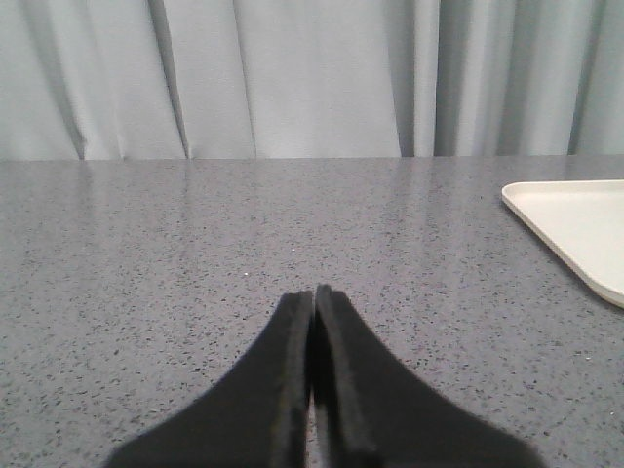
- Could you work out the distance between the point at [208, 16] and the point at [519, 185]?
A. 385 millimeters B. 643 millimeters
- A
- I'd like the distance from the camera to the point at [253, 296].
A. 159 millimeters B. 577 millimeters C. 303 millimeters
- C
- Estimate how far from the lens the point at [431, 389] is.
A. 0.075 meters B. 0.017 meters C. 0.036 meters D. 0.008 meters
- A
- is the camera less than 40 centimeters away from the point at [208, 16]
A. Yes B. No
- B
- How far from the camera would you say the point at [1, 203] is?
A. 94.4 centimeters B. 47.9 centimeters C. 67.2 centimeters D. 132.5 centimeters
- B
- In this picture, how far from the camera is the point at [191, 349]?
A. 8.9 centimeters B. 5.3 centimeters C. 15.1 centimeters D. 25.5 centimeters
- D
